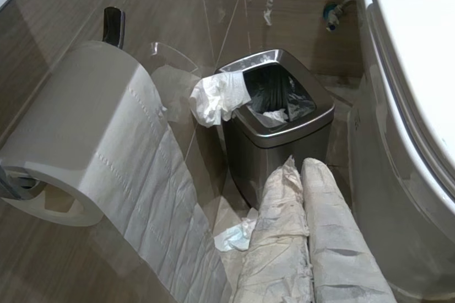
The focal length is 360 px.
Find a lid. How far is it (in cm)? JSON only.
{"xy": [280, 79], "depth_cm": 80.2}
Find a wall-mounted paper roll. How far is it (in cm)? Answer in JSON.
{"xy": [91, 142], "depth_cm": 20.6}
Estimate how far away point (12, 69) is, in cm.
25.1
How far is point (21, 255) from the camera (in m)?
0.281
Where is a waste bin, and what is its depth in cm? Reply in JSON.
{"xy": [265, 140], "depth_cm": 65.6}
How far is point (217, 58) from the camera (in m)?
0.803
